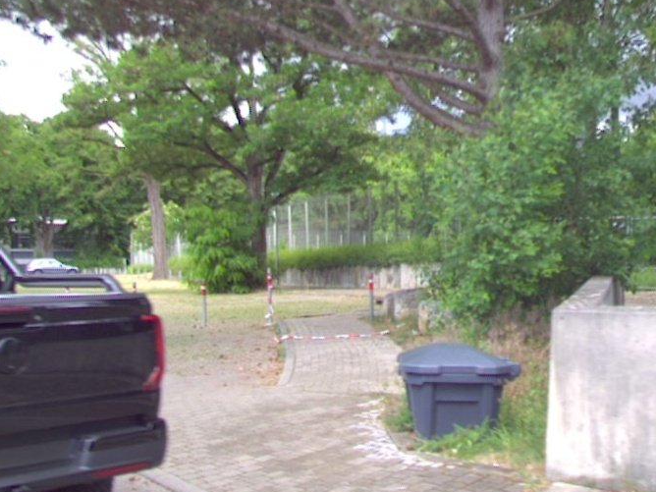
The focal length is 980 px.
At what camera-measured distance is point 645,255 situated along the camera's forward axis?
11560mm

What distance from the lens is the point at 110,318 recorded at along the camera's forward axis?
4.08 meters

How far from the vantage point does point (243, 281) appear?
36.3 meters

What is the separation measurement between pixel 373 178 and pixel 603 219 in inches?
1052

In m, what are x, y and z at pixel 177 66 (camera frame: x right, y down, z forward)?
(-4.97, -5.84, 33.47)

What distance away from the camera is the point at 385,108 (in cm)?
3167

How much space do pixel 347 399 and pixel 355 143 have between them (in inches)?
921

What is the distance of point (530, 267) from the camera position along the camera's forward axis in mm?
9770

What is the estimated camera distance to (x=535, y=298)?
33.5 feet

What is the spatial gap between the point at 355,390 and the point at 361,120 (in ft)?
75.8

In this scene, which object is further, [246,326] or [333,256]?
[333,256]

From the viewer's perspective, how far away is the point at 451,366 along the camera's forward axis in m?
6.88

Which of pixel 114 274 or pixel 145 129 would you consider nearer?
pixel 114 274

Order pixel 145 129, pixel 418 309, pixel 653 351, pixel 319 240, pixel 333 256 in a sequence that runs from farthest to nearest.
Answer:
pixel 319 240, pixel 333 256, pixel 145 129, pixel 418 309, pixel 653 351

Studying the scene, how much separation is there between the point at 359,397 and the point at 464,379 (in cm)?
208

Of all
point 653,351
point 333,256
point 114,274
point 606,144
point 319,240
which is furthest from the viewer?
point 319,240

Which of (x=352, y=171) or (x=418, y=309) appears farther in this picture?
(x=352, y=171)

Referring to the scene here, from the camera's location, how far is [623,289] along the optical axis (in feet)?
17.9

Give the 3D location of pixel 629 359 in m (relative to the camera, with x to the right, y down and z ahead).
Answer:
(1.68, 0.61, 5.31)

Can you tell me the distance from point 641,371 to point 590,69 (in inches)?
239

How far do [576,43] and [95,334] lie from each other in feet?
32.0

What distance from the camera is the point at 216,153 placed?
36.1m

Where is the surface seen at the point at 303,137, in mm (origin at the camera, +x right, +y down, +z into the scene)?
(-711, -3411, 32134)
